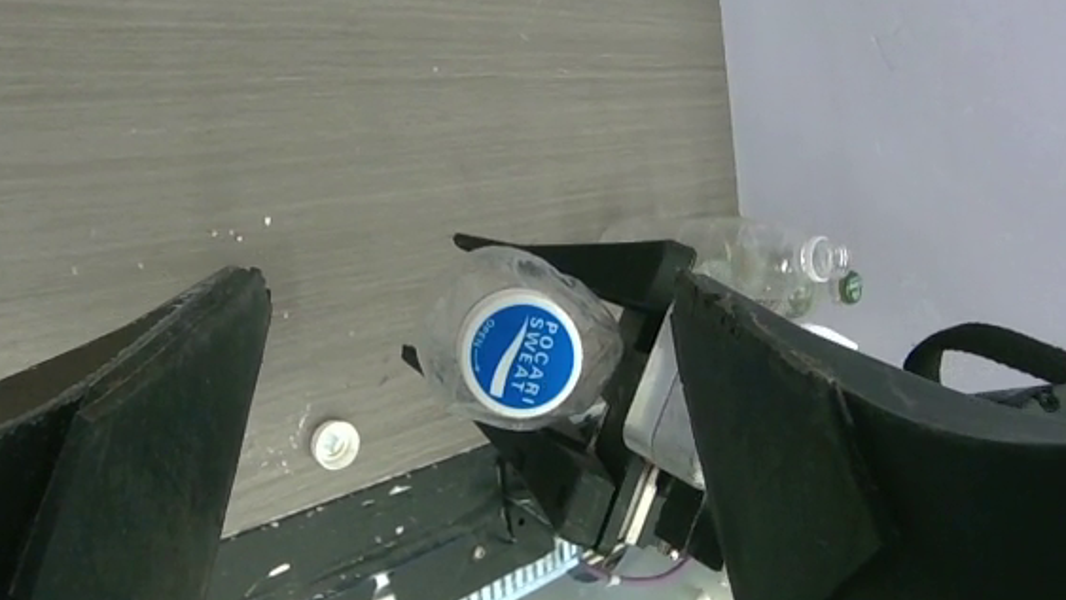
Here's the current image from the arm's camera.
Printing this photo line by line beginning at the top, would the small round white plastic cap at 337,441 start printing later than the blue cap at 517,339?
Yes.
Which side of the blue cap at 517,339, right or left in the camera view, faces away from the small round white plastic cap at 337,441?
Right.
A robot reported the small round white plastic cap at 337,441 as the more distant object compared with the blue cap at 517,339. Was that report accurate?
Yes.
If the picture were rotated 270 degrees clockwise, would the blue cap at 517,339 appear below or above the small round white plastic cap at 337,441?
Above.
